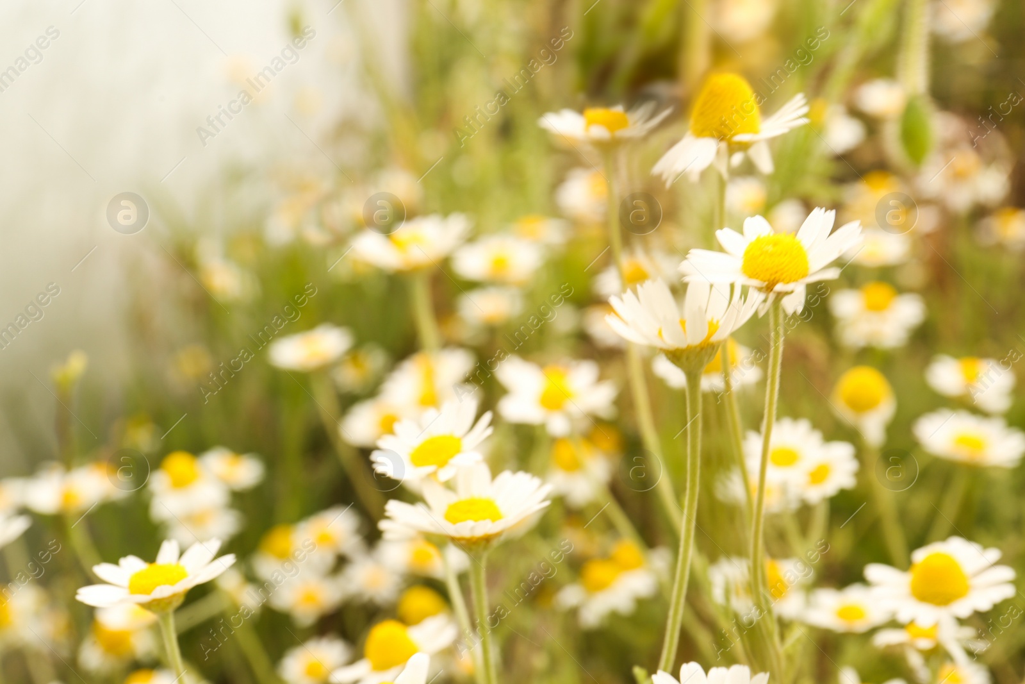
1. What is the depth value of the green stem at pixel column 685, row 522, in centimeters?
It's roughly 13.7cm from the lens.
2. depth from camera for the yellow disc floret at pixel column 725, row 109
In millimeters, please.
It's 146mm away.
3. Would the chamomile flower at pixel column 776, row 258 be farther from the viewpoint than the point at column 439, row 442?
No
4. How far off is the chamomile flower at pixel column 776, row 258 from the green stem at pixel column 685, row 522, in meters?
About 0.035m.
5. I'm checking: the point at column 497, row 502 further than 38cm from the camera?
No
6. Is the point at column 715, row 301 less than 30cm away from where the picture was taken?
Yes
